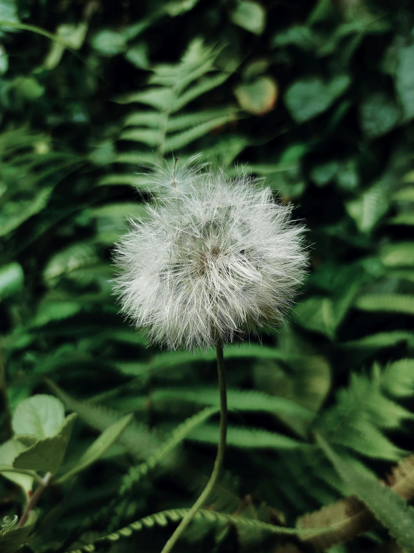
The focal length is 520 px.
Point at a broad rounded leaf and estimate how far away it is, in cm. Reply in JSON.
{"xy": [314, 96], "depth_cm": 23.8}
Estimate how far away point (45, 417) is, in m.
0.140
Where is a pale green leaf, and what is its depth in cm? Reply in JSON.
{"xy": [108, 418], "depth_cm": 16.3}
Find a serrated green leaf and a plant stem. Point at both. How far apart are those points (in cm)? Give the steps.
Serrated green leaf: pixel (236, 403), depth ≈ 17.9 cm
Plant stem: pixel (34, 499), depth ≈ 13.8 cm
Gap across the image ≈ 5.8 cm
Depth gap = 17.9 - 13.8 = 4.1 cm
Straight-line distance = sqrt(gap across the image^2 + depth gap^2) = sqrt(5.8^2 + 4.1^2) = 7.1 cm
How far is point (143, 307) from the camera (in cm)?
12.7
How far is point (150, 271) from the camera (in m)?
0.128
